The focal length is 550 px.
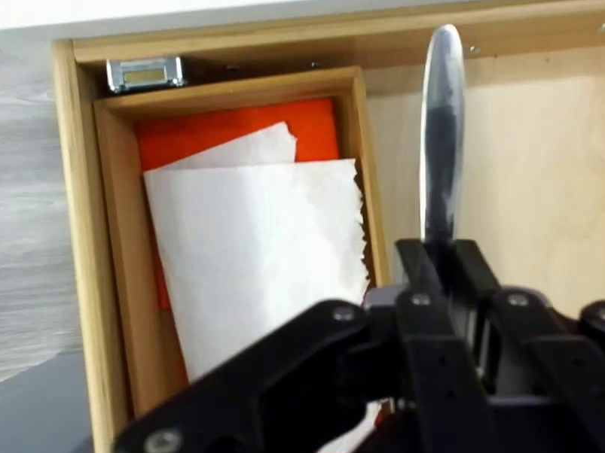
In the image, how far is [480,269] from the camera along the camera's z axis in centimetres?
14.6

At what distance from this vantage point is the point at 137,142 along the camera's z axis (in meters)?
0.364

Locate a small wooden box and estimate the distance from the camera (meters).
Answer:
(230, 88), 0.321 meters

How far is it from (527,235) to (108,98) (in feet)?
0.920

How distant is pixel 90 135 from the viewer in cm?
31.6

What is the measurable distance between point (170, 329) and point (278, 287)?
0.080 m

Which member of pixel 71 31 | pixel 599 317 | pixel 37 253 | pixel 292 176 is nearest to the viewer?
pixel 599 317

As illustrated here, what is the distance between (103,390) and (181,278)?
80 millimetres

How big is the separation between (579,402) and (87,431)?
2.129 feet

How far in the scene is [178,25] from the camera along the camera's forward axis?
0.947 feet

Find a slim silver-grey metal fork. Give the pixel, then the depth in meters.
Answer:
(444,132), 0.158 meters

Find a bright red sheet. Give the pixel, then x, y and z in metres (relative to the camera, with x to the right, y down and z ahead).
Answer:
(306, 128), at (0.003, -0.064, 0.359)

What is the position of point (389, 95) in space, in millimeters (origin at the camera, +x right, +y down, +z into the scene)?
(59, -89, 374)

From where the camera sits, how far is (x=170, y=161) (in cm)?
36.6

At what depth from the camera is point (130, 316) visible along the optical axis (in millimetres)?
327

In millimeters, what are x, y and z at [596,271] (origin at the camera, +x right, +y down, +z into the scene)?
(203, 31, 370)

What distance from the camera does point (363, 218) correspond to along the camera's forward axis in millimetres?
353

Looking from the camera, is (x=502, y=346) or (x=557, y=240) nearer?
(x=502, y=346)

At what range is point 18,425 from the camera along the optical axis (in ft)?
2.263

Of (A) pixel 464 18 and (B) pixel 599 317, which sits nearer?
(B) pixel 599 317
